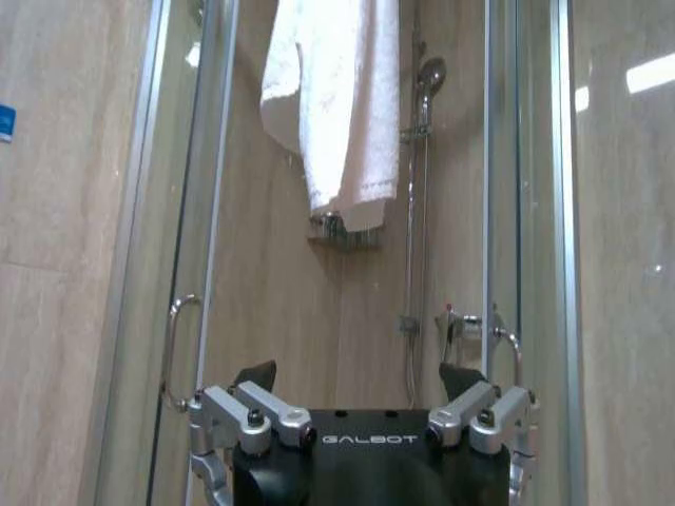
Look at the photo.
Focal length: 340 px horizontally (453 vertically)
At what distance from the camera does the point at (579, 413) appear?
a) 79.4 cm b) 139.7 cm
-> a
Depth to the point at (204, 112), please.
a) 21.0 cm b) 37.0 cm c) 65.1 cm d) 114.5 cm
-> c
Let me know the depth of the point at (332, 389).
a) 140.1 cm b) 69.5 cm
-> a
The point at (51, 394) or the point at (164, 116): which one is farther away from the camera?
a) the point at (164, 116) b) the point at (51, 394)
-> a
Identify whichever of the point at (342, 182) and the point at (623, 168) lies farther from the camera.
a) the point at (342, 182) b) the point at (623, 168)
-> b
